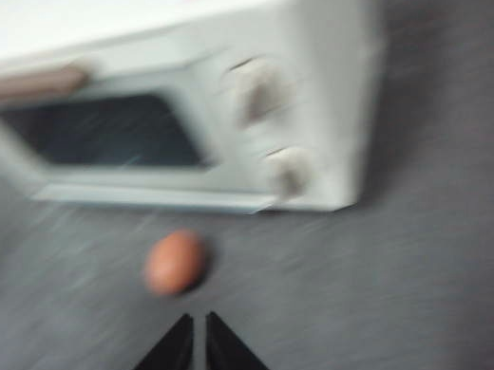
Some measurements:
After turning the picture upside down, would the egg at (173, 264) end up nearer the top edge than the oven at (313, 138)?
yes

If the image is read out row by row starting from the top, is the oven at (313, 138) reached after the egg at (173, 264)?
no

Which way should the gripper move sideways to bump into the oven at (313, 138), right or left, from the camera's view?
right

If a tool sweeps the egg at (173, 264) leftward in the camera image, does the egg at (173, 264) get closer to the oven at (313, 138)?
no

